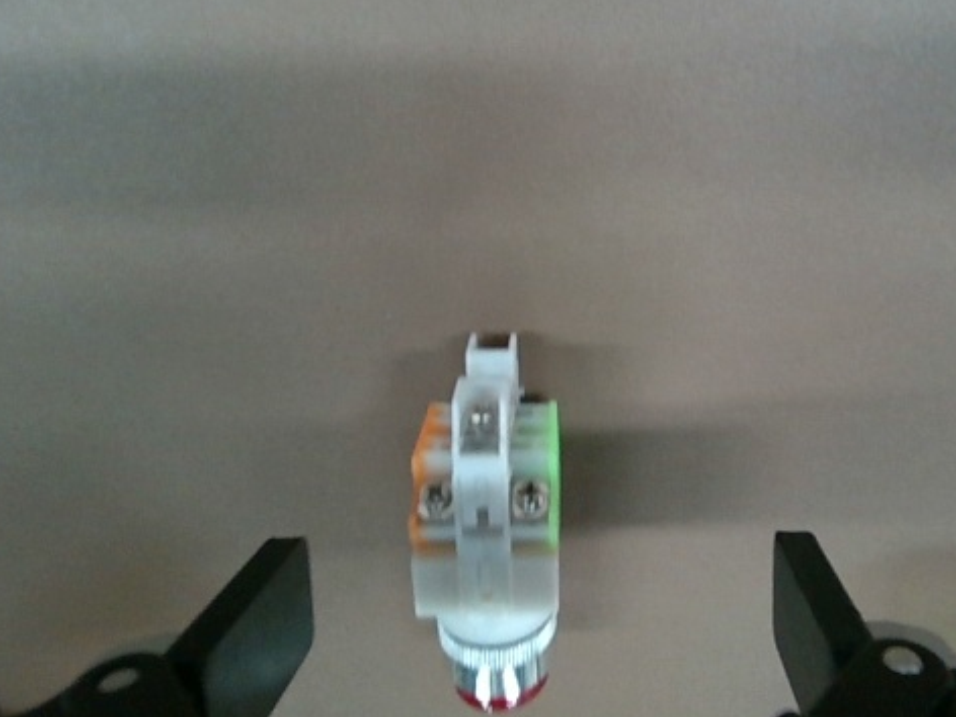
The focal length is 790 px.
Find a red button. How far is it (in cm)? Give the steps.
Location: (485, 543)
Endpoints: (410, 522), (560, 522)
Apparent size = 560 - 410 = 150 px
Real size ≈ 3.0 cm
Distance from the camera = focal length × real size / apparent size = 790 × 3.0 / 150 = 15.8 cm
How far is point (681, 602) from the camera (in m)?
0.205
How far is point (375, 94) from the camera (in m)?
0.161
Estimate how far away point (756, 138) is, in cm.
16.7
